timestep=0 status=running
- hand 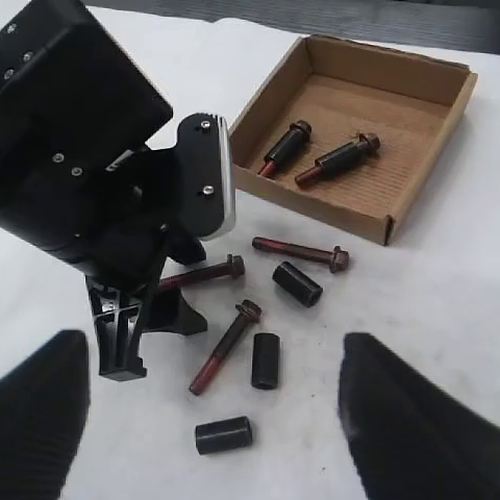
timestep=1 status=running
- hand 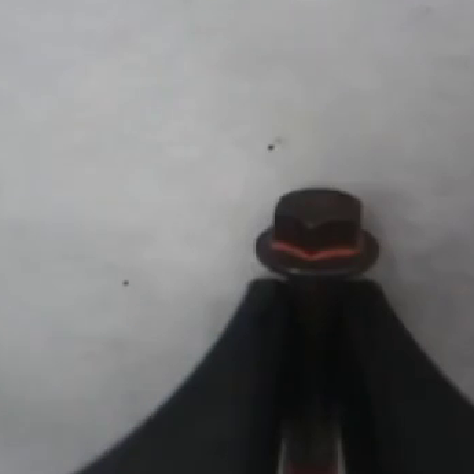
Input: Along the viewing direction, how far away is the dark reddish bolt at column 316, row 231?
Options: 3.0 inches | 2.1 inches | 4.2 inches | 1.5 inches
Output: 4.2 inches
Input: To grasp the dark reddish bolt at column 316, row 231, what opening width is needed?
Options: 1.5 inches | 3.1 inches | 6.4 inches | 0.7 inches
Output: 0.7 inches
